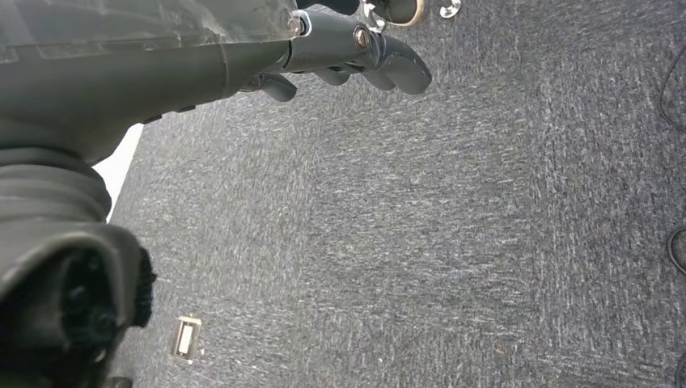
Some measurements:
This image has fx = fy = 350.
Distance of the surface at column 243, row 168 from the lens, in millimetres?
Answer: around 1100 millimetres
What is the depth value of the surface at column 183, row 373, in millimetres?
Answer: around 978 millimetres
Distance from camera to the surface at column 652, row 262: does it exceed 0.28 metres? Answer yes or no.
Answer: yes
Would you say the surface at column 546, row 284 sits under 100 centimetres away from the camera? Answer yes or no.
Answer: yes
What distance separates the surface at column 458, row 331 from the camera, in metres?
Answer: around 0.572 metres
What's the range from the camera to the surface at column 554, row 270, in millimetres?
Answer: around 518 millimetres
